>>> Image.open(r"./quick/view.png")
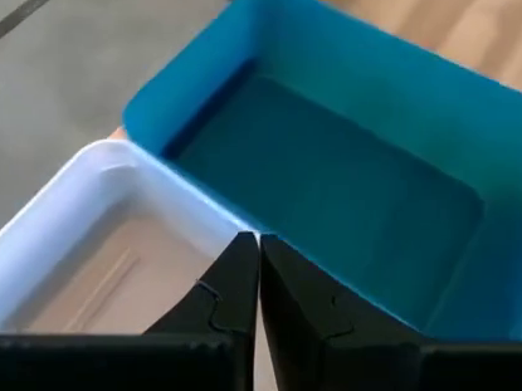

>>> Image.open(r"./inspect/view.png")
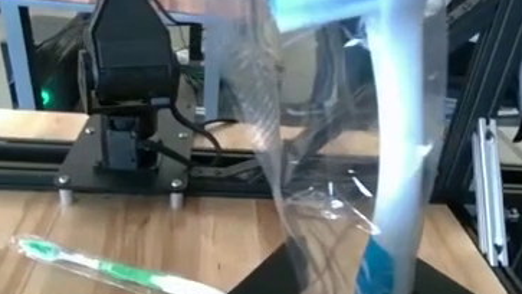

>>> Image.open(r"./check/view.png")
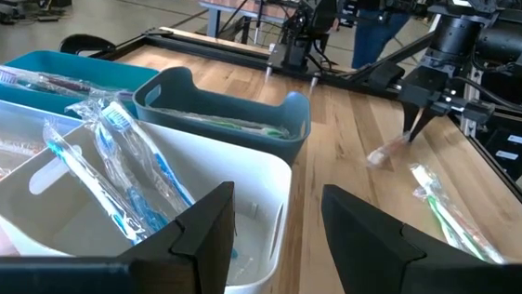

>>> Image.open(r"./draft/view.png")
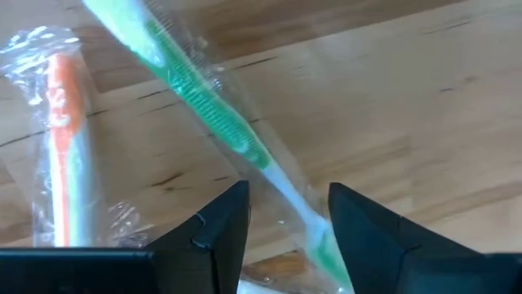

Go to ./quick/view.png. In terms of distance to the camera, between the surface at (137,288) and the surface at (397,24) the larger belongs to the surface at (397,24).
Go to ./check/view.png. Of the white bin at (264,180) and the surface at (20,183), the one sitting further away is the white bin at (264,180).
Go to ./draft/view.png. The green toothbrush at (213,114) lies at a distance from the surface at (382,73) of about 6.7 centimeters.
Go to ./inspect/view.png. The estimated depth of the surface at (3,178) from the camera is 48.9 centimeters.
